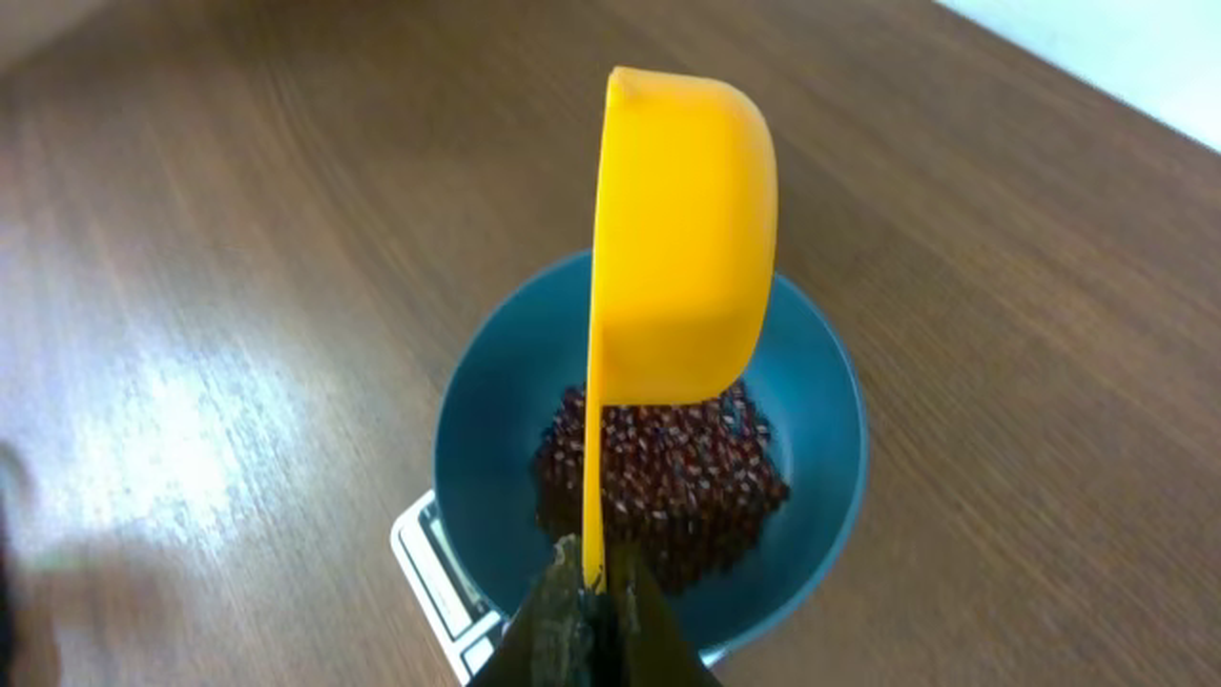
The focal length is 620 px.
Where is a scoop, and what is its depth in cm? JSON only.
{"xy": [683, 216], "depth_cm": 9.4}
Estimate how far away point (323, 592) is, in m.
0.349
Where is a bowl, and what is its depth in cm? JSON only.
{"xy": [523, 359], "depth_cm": 29.5}
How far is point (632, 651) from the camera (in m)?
0.060
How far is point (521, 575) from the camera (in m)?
0.254
